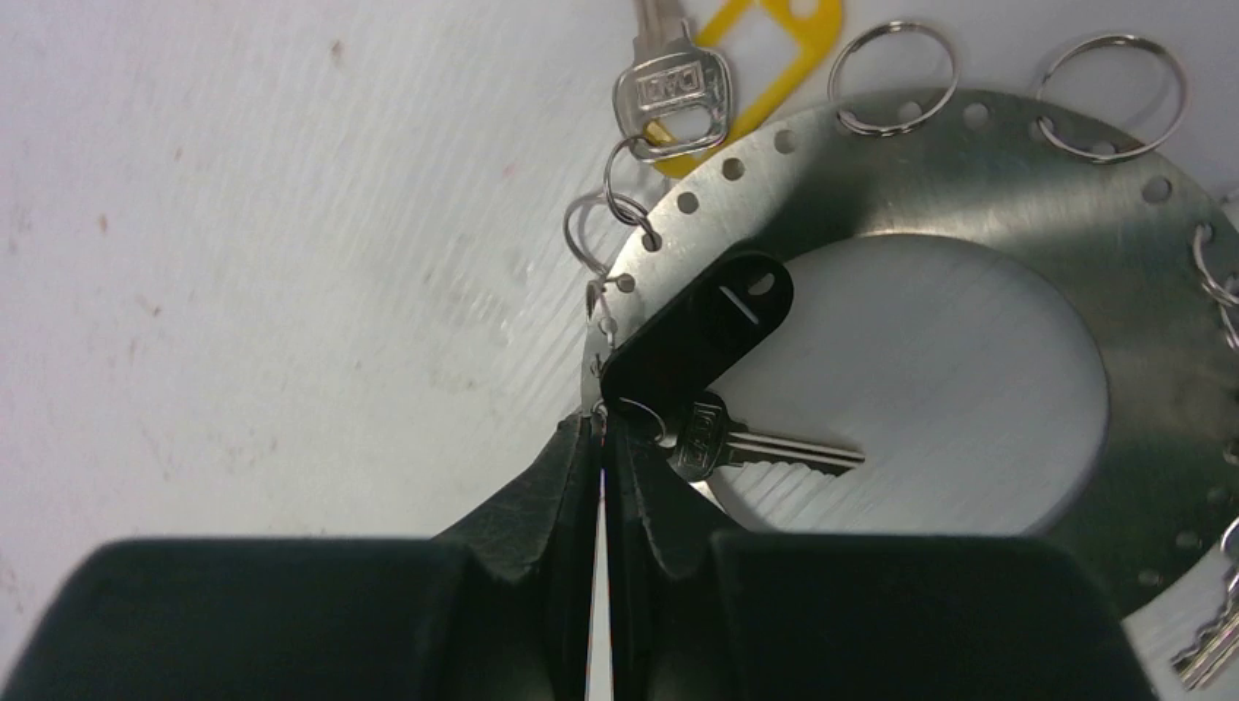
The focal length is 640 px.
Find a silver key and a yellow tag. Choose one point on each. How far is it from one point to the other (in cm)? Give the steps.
Silver key: at (677, 79), depth ≈ 13.4 cm
Yellow tag: at (814, 29), depth ≈ 12.5 cm
Offset in the image plane ≈ 2.7 cm
Depth offset = 13.4 - 12.5 = 0.9 cm
Distance = √(offset in the image plane² + depth offset²) = √(2.7² + 0.9²) = 2.8 cm
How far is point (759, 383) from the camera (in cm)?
15.5
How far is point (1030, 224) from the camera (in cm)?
12.5
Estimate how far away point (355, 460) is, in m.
0.20
